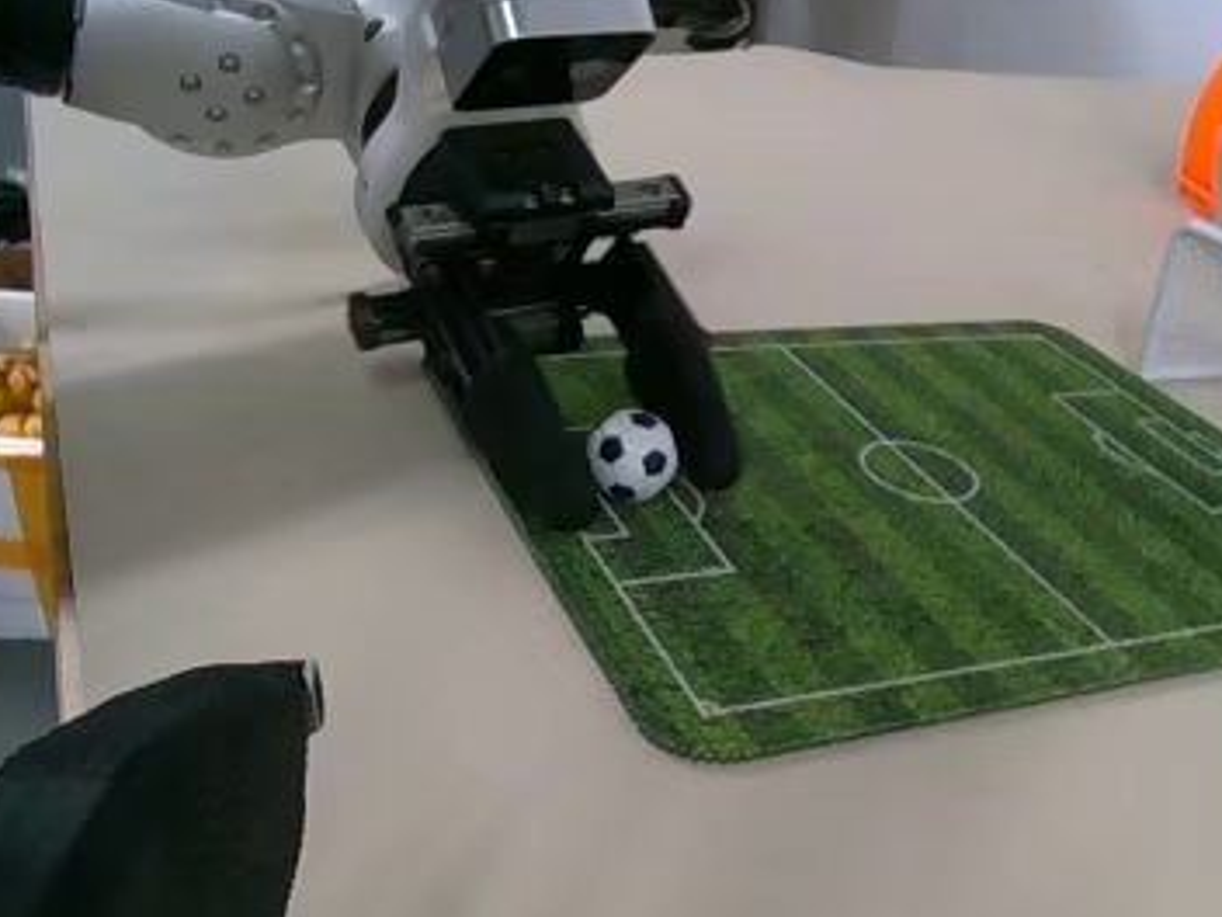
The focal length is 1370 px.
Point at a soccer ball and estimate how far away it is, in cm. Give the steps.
Position in the image: (633, 449)
Edges: (633, 411), (633, 501)
Apparent size = 501 - 411 = 90 px
Physical size ≈ 2.2 cm
Distance = focal length * physical size / apparent size = 1370 * 2.2 / 90 = 33.5 cm
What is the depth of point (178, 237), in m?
0.45
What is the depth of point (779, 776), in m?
0.26
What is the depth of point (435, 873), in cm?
22.6
